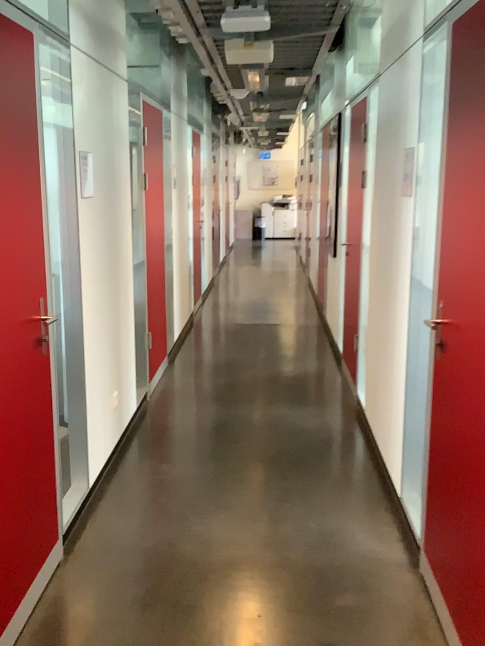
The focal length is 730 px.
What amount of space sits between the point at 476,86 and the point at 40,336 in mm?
1723

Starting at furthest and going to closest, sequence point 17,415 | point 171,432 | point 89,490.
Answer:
point 171,432, point 89,490, point 17,415

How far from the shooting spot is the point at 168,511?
353 centimetres

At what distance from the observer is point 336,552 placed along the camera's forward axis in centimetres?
316

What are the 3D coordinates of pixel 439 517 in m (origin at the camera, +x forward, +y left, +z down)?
(2.68, -0.71, 0.71)

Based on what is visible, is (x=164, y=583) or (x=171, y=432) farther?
(x=171, y=432)

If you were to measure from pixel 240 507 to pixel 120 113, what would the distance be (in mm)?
2296

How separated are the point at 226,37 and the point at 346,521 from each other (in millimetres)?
2491

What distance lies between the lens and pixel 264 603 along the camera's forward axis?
2780mm

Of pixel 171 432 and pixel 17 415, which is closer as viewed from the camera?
pixel 17 415

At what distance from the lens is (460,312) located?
247cm

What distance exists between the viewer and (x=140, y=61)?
472 centimetres

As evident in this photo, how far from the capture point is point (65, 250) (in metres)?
3.16

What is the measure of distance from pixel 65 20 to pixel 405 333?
6.71 feet

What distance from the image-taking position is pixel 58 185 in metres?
3.03

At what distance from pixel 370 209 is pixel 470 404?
7.58 feet

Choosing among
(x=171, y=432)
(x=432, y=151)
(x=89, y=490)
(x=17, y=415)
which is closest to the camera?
(x=17, y=415)

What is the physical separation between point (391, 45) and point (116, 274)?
6.30ft

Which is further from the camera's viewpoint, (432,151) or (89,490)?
(89,490)

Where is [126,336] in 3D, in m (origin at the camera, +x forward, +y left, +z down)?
(4.49, 0.72, 0.08)

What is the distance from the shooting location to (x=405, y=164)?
3633 mm

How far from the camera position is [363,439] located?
4.51 meters

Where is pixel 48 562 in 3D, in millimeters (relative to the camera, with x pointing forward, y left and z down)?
(2891, 778, 960)
